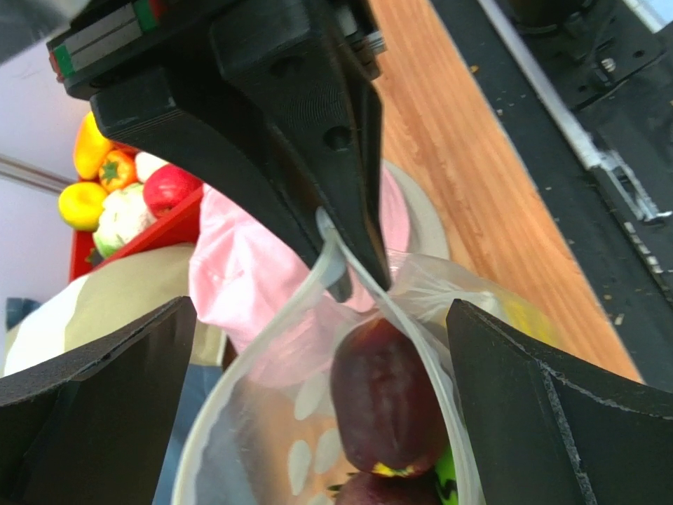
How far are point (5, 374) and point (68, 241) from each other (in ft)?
1.108

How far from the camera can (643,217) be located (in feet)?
1.037

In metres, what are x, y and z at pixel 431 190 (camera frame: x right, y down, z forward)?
(0.088, -0.057, 0.425)

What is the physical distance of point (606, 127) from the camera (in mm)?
346

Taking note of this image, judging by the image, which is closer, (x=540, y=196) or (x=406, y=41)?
(x=540, y=196)

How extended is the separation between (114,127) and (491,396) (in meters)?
0.110

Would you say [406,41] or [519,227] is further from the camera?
[406,41]

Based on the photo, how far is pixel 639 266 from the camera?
1.037 ft

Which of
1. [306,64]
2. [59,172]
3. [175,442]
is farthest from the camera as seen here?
[59,172]

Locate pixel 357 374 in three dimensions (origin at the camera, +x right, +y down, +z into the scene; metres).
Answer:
(0.010, 0.060, 0.222)

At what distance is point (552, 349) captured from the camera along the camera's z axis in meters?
0.108

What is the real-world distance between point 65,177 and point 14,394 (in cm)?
90.0

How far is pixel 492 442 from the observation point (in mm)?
110

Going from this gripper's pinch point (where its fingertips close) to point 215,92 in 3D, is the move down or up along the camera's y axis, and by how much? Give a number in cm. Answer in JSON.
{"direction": "up", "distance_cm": 6.1}

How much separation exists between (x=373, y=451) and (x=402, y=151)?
313 mm

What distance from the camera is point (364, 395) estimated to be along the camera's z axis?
0.219 meters

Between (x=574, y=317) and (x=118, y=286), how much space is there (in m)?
0.449

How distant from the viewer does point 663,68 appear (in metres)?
0.329

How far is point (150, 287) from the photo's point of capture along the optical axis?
49.9 cm

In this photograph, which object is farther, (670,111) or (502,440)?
(670,111)

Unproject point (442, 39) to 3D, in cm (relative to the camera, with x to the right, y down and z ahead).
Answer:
(10.7, -21.4, 46.1)

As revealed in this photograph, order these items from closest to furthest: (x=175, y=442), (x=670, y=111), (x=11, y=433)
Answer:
(x=11, y=433) < (x=670, y=111) < (x=175, y=442)

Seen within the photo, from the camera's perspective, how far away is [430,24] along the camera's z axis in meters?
0.475

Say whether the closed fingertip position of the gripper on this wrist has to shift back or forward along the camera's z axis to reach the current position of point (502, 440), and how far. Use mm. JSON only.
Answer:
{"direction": "back", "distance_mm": 45}

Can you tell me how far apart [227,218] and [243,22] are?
357mm

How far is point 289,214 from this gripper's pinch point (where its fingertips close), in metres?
0.035

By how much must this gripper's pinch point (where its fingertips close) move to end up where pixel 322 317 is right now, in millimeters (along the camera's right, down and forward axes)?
(-1, 7, 46)
